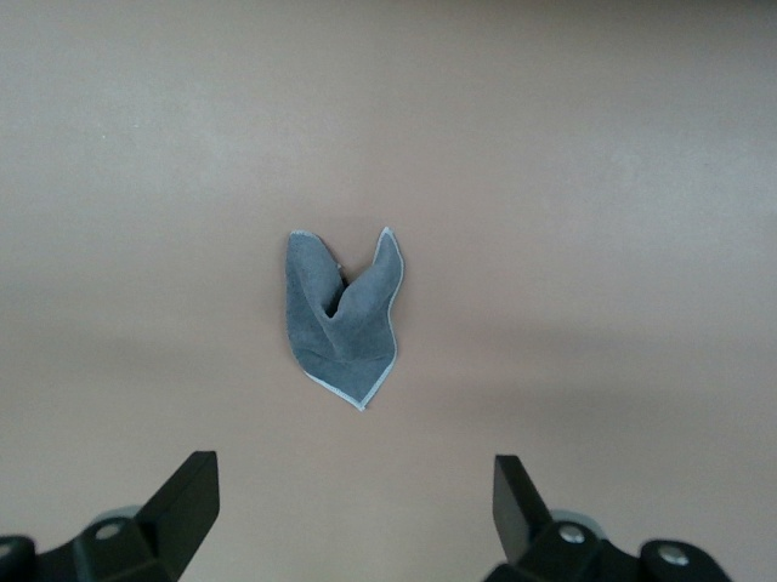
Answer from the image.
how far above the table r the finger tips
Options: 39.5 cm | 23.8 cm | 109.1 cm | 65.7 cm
39.5 cm
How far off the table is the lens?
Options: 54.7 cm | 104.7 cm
54.7 cm
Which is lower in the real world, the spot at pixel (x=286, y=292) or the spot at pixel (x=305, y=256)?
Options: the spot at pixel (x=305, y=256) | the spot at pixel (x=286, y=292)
the spot at pixel (x=286, y=292)
